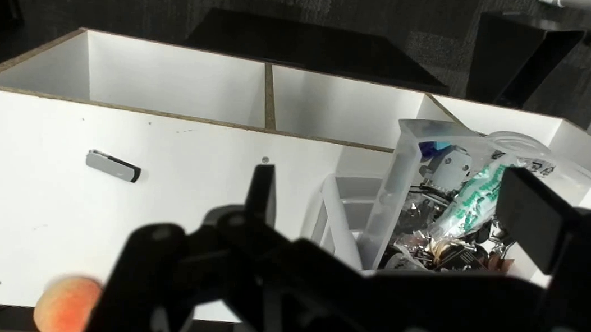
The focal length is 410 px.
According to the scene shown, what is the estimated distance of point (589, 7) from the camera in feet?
3.46

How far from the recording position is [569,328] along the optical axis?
68 mm

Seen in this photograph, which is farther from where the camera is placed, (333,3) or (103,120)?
(333,3)

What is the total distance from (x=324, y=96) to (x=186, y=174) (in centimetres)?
38.0

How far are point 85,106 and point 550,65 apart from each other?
1130 mm

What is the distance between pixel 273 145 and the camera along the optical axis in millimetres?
458

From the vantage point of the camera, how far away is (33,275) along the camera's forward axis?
0.52 metres

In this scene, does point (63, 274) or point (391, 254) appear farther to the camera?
point (63, 274)

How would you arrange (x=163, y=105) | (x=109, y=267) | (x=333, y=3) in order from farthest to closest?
(x=333, y=3), (x=163, y=105), (x=109, y=267)

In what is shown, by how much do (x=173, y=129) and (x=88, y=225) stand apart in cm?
16.3

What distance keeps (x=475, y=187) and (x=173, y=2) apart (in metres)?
1.06

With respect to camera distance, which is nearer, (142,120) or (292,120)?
(142,120)

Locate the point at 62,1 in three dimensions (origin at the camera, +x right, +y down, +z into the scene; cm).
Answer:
(-63.1, -44.7, 113.4)

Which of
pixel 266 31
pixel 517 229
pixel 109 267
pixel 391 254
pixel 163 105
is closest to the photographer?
pixel 517 229

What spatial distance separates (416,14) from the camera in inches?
47.58

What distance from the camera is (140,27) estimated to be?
1181 millimetres

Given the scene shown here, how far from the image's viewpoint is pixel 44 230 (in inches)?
19.29

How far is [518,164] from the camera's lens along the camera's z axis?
1.069 feet

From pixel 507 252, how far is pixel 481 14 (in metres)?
1.04

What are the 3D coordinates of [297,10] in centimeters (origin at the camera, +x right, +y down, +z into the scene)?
(0.5, -44.8, 118.3)

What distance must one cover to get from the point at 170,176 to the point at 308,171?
0.15 m

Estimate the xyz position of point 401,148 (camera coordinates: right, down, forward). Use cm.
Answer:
(8.8, -1.4, 33.8)

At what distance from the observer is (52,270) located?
517mm
